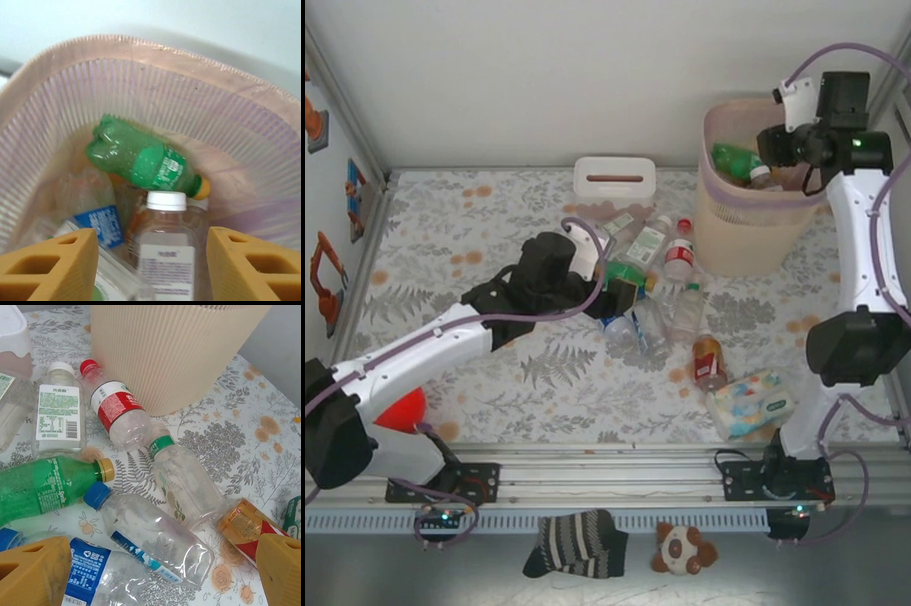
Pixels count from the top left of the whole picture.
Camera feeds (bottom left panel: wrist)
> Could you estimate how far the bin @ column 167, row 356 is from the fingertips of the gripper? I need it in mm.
roughly 279 mm
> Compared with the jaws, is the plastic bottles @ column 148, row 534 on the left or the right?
left
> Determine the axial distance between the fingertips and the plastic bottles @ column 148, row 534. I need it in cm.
roughly 13.5 cm
